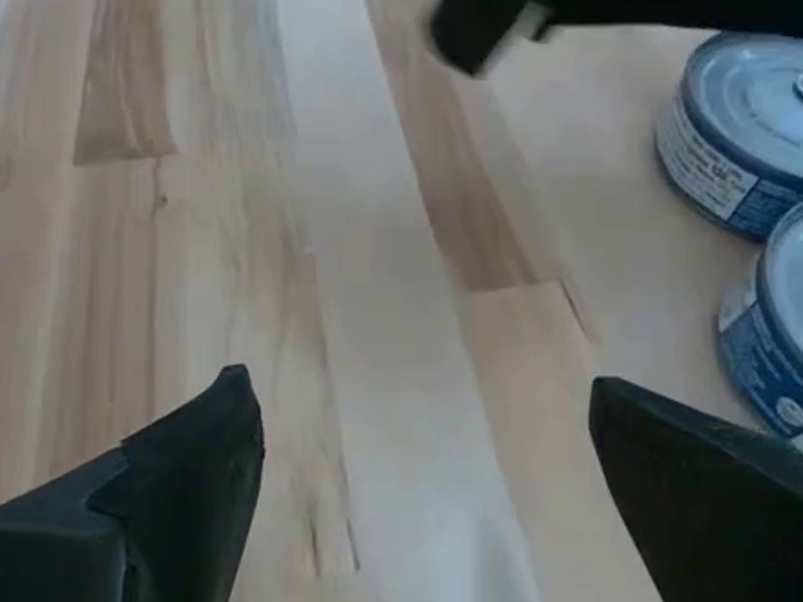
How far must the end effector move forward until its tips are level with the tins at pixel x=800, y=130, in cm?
10.8 cm.

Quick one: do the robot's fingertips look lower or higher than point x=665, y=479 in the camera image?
Higher.

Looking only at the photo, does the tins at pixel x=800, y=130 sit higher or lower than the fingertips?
Higher.

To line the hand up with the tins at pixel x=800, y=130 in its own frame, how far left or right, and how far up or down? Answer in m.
0.130 m to the right, 0.038 m up.

